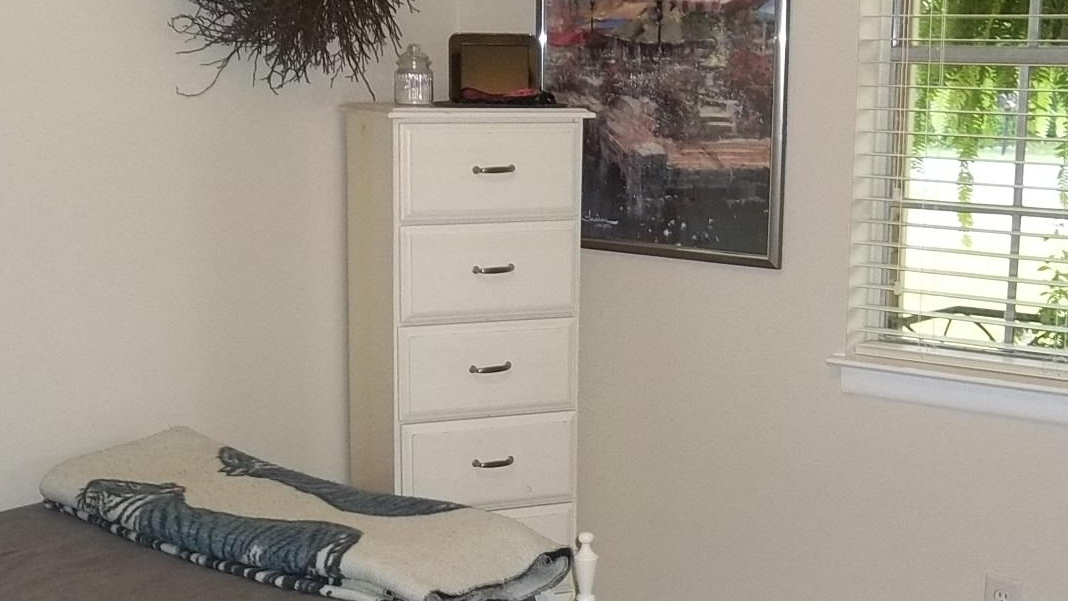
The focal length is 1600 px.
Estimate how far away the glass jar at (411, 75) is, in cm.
310.5
